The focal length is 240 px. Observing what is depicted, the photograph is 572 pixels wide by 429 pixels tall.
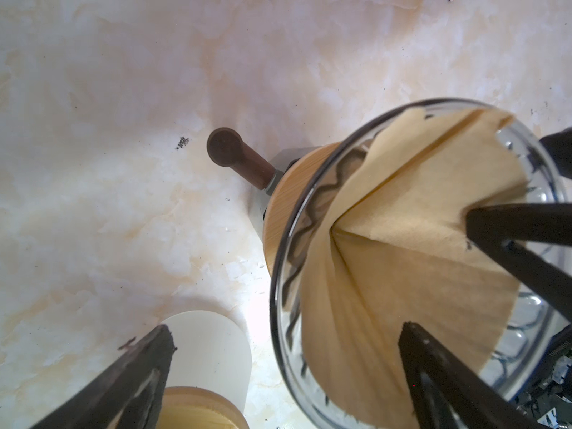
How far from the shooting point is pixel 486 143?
7.6 cm

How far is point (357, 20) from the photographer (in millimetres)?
218

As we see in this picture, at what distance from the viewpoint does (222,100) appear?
20.5cm

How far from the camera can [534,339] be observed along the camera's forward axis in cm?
9.3

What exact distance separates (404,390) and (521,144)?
90 mm

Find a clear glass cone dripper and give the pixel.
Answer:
(528,334)

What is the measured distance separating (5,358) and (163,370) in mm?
225

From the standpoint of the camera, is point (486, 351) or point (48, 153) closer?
point (486, 351)

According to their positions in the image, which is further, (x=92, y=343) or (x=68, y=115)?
(x=92, y=343)

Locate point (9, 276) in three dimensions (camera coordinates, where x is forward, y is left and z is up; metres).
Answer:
(0.194, 0.223, -0.047)

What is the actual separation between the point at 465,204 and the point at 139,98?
23.1 cm

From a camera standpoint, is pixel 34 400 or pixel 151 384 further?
pixel 34 400

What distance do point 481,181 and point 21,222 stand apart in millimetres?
300

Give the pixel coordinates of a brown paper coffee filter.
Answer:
[402, 260]

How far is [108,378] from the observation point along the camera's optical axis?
67 millimetres

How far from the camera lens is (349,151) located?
6.6 centimetres

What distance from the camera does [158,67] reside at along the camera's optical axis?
0.629 ft

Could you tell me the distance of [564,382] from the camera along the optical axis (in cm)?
32.7

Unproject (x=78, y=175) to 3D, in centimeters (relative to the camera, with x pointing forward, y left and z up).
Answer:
(19.3, 16.9, 3.0)
